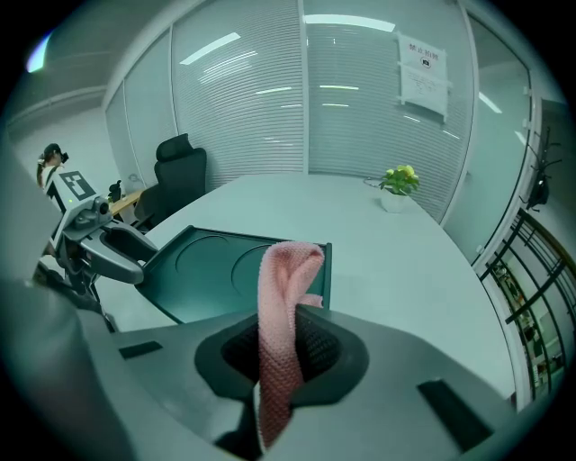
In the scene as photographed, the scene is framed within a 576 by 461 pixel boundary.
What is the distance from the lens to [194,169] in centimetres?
85.6

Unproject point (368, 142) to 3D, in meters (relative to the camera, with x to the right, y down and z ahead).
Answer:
(0.453, -0.520, 0.611)

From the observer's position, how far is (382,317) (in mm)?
148

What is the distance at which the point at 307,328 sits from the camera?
0.07 meters

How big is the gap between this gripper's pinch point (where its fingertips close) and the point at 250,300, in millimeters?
35

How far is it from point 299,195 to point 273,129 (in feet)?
1.80

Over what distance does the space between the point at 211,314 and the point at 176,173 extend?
1.22 metres

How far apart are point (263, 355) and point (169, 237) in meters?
0.42

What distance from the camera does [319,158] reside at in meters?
0.75

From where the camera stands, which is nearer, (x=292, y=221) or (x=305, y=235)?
(x=305, y=235)

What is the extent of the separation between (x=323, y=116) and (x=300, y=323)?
0.90 meters

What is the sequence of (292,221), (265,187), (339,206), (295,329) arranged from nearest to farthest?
(295,329)
(292,221)
(339,206)
(265,187)

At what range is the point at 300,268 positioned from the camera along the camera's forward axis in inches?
3.90

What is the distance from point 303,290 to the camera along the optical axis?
97 mm

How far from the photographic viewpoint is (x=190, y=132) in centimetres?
78.7

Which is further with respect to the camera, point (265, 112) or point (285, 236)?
point (265, 112)

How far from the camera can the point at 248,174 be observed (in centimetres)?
91.2

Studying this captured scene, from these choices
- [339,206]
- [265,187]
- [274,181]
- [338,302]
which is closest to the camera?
[338,302]

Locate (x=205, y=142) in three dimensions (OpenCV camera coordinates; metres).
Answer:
(-0.625, -0.704, 0.824)

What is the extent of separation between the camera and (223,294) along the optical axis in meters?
0.13

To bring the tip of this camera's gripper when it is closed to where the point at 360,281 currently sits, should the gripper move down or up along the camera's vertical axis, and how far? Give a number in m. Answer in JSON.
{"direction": "down", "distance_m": 0.022}

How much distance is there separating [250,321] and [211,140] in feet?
3.89

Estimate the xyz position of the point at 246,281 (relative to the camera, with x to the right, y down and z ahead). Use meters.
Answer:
(-0.045, 0.050, 0.139)

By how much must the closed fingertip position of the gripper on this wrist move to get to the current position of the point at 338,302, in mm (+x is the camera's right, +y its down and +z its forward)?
(79, 43, 67)

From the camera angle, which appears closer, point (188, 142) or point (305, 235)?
point (305, 235)

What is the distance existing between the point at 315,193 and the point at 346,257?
0.34 meters

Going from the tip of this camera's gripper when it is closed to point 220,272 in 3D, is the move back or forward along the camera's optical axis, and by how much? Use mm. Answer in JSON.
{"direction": "forward", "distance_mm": 42}
